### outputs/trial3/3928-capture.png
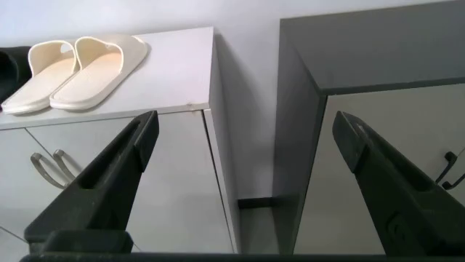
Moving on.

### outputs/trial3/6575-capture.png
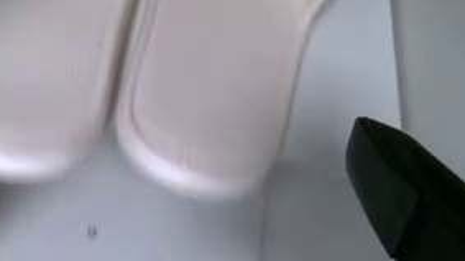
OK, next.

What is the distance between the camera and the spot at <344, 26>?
around 28.7 cm

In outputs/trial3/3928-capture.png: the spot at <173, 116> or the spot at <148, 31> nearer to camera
the spot at <173, 116>

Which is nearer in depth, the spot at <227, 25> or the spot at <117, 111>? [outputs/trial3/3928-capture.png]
the spot at <117, 111>

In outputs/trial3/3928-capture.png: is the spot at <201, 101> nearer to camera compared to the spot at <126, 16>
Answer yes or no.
yes

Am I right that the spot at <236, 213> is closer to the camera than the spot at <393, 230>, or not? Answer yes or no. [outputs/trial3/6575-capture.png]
no

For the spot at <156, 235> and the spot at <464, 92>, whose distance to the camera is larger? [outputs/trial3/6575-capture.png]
the spot at <156, 235>

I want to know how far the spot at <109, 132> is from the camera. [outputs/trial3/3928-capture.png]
around 37.1 cm

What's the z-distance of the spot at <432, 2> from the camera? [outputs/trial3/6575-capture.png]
around 26.8 cm

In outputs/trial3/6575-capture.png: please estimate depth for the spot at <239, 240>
around 46.4 cm

